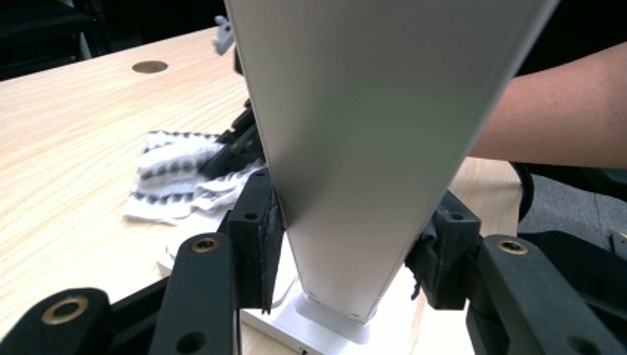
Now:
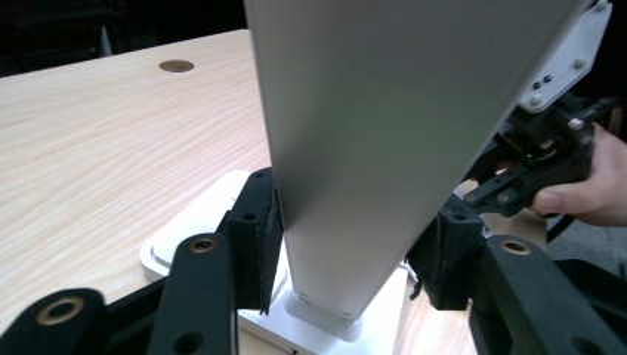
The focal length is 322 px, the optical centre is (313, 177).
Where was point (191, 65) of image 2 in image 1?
[165, 65]
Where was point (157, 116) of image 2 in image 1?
[131, 117]
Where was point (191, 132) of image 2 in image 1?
[165, 131]
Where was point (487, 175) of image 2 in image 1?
hidden
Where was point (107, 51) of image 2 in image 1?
[87, 57]
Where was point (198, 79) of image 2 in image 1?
[173, 78]
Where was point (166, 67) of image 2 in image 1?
[139, 68]
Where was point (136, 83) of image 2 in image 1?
[109, 86]
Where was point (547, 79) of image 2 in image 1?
hidden
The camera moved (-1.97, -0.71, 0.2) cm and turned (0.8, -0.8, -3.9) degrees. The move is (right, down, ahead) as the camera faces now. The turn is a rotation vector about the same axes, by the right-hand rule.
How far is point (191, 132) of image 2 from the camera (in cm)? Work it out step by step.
Match in image 1: (165, 131)
Lens distortion: small
Without the rotation = (165, 131) rotated by (-0.8, 0.8, 3.9) degrees = (174, 126)
Parallax in x = 174 − 191 = -17 px
Pixels from centre = 174 − 313 = -139 px
Depth = (focal length × move right − pixels from centre × move ahead) ÷ parallax = (322 × (-1.97) − (-139) × 0.2) ÷ (-17) = (-634.34 − (-27.8)) ÷ (-17) = -606.54 ÷ (-17) = 35.7 cm
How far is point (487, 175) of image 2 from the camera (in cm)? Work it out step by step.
Match in image 1: hidden, so can't triangulate
Depth by eye ≈ 26.8 cm
